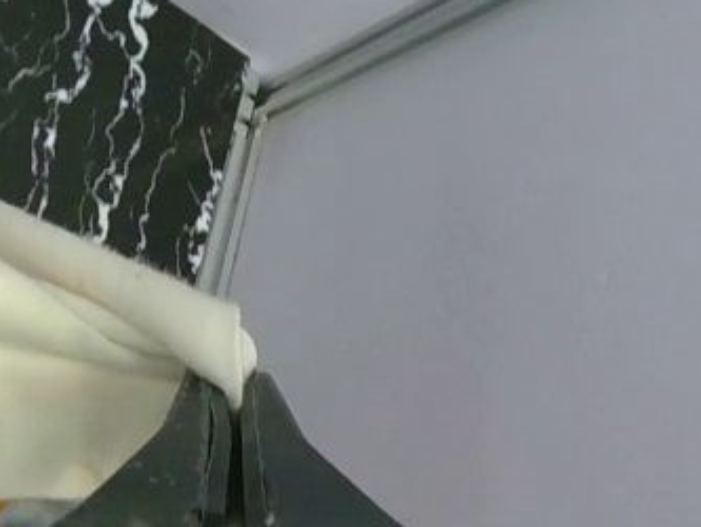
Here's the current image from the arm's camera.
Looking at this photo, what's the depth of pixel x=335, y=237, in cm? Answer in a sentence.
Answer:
The distance from the camera to pixel x=335, y=237 is 68 cm.
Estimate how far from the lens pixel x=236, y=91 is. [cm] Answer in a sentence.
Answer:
The depth at pixel x=236, y=91 is 77 cm.
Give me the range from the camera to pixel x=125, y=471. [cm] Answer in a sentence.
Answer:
From the viewpoint of this photo, pixel x=125, y=471 is 9 cm away.
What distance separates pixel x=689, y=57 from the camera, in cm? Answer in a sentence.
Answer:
The photo places pixel x=689, y=57 at a depth of 52 cm.
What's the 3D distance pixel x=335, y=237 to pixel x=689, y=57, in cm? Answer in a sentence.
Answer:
The 3D distance between pixel x=335, y=237 and pixel x=689, y=57 comes to 29 cm.
